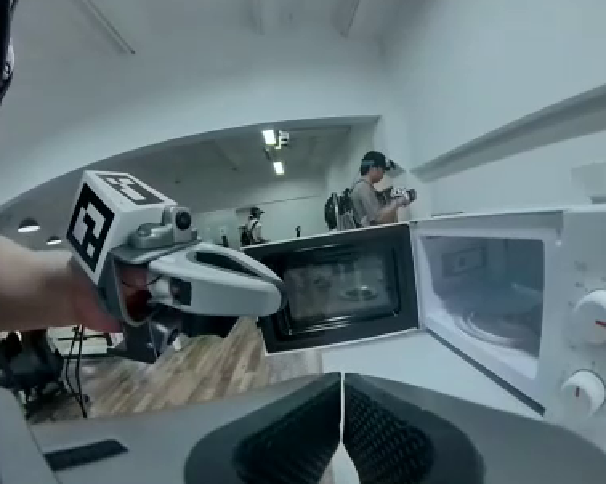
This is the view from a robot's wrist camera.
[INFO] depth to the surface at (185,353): 2.530 m
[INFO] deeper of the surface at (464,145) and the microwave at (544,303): the surface at (464,145)
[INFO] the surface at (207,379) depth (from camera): 1.901 m
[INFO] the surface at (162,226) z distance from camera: 0.204 m
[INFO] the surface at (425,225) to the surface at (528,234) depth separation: 0.232 m
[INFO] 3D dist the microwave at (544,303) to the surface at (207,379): 2.327 m
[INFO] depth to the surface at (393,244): 0.478 m
